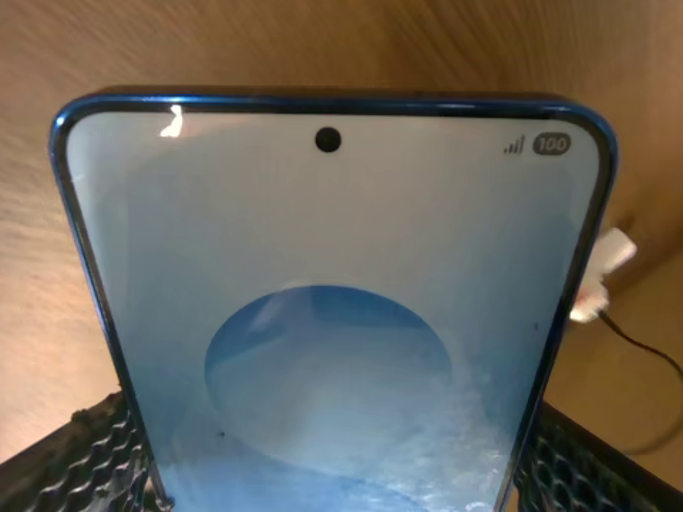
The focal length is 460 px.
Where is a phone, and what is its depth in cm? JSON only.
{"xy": [333, 242], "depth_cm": 6.8}
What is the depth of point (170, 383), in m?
0.08
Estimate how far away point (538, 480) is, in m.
0.09
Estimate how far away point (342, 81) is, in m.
0.19
